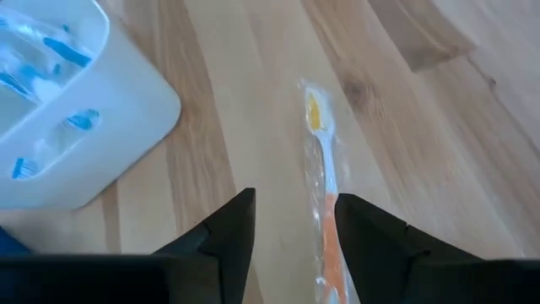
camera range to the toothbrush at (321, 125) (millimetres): 177
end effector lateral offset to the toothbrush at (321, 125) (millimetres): 23 to the right
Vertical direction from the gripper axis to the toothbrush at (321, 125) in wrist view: up
